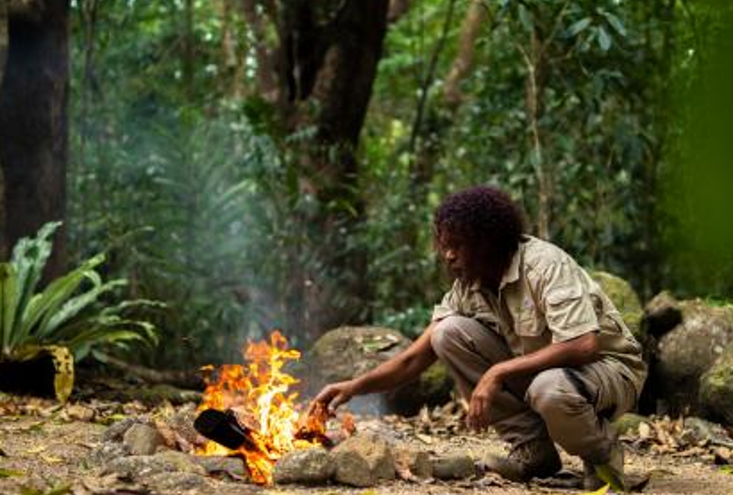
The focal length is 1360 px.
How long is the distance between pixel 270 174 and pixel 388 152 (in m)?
4.67

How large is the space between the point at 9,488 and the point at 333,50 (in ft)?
20.5

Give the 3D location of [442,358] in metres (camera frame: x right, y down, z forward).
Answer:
(0.25, 0.36, 4.47)

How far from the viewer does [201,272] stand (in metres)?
8.81

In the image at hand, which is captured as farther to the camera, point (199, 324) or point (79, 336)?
point (199, 324)

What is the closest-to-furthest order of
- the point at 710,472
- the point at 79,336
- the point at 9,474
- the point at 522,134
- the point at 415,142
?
the point at 9,474 → the point at 710,472 → the point at 79,336 → the point at 522,134 → the point at 415,142

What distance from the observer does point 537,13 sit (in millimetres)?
7604

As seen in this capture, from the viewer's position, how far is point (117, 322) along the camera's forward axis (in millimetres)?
6874

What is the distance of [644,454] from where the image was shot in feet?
18.2

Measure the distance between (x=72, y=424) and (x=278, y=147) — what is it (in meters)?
3.61

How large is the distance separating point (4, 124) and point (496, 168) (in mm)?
3419

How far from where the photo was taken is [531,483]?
14.2 feet

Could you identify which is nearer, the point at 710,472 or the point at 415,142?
the point at 710,472

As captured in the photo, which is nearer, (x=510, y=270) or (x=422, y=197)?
(x=510, y=270)

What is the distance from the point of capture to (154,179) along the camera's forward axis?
891 cm

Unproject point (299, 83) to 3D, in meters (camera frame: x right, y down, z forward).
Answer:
(-0.47, -1.16, 9.55)

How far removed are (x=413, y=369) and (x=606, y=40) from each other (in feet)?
9.27

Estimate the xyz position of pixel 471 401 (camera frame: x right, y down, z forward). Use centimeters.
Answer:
(32, 46, 413)

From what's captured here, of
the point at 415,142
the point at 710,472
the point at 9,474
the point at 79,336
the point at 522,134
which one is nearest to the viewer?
the point at 9,474

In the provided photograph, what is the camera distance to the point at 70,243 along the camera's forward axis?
9506 mm

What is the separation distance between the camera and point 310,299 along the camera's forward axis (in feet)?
28.4

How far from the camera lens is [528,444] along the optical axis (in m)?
4.37

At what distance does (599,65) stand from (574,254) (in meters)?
1.18
